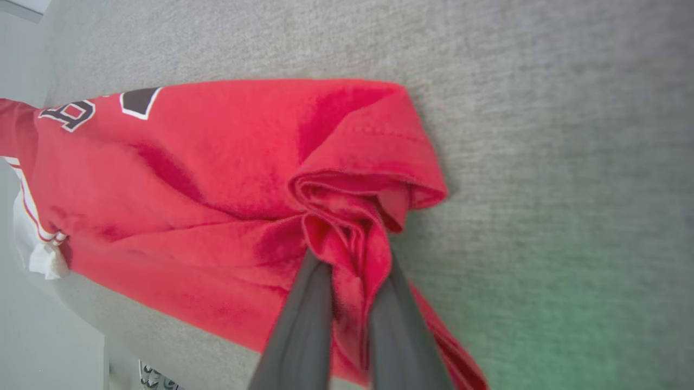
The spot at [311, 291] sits 6.5 centimeters from the camera.
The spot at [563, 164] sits 6.6 centimeters from the camera.
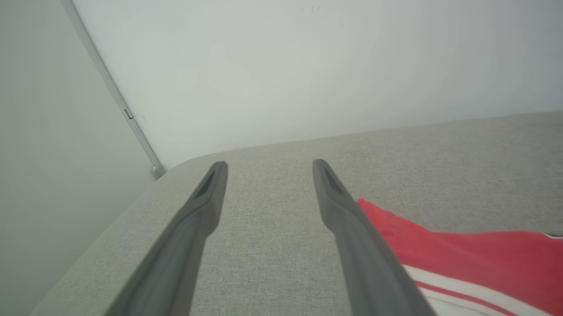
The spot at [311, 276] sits 19.6 centimeters from the camera.
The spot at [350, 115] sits 60.6 centimeters from the camera.
